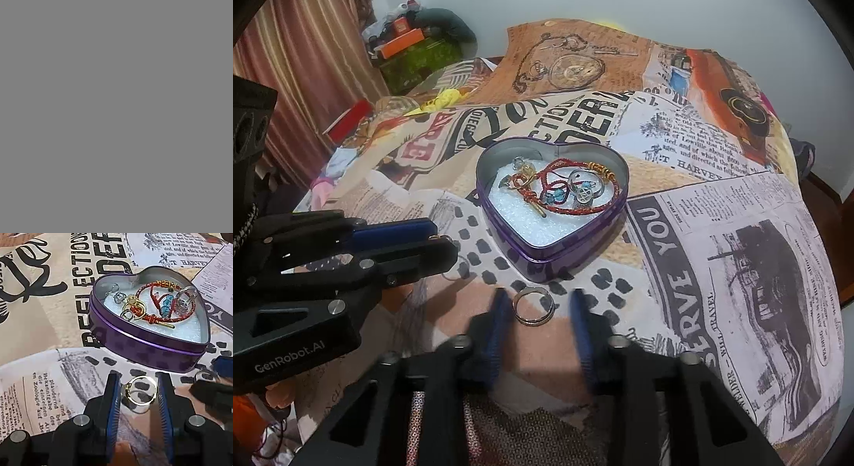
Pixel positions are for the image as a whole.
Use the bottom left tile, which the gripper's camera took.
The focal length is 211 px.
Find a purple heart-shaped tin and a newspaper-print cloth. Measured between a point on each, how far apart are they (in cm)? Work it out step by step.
Purple heart-shaped tin: pixel (140, 343), depth ≈ 14.9 cm
Newspaper-print cloth: pixel (20, 326), depth ≈ 16.5 cm
Gap in the image plane ≈ 10.7 cm
Depth gap = 16.5 - 14.9 = 1.6 cm
Distance = sqrt(gap in the image plane^2 + depth gap^2) = sqrt(10.7^2 + 1.6^2) = 10.8 cm
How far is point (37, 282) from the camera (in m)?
0.198
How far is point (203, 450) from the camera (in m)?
0.061
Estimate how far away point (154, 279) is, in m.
0.203
